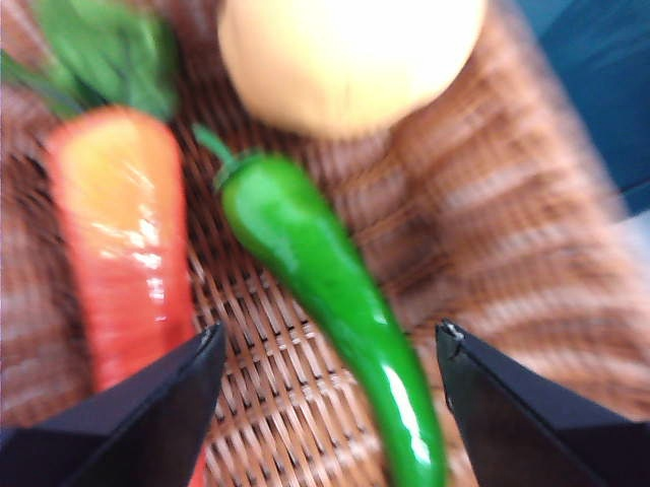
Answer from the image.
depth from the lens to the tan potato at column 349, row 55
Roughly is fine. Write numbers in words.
Fourteen centimetres.

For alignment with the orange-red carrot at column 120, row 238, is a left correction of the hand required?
Yes.

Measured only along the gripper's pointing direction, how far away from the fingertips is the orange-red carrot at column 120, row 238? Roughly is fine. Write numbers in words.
Three centimetres.

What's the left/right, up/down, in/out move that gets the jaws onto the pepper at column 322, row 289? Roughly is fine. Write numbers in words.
Left: zero centimetres, up: zero centimetres, forward: three centimetres.

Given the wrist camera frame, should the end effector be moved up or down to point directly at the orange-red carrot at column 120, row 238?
Up.

